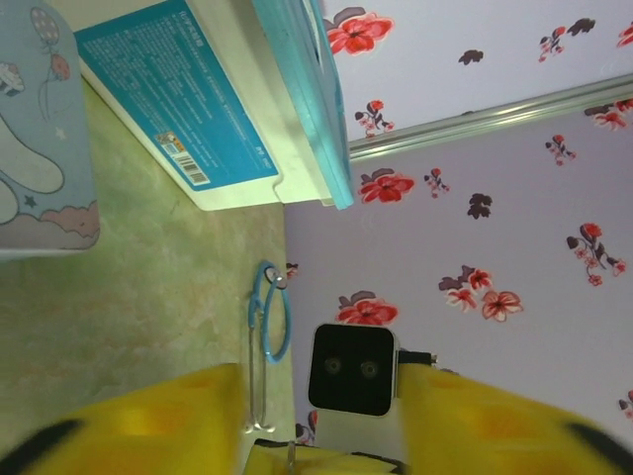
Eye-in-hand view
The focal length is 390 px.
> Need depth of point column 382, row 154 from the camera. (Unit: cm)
Maybe 86.0cm.
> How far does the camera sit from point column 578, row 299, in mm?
Maybe 665mm.
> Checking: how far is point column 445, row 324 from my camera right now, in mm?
It's about 706mm away.
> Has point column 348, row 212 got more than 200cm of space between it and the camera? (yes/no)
No.
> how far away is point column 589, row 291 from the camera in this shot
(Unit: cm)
Somewhere near 66.3cm.
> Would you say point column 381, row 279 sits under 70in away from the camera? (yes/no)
Yes.
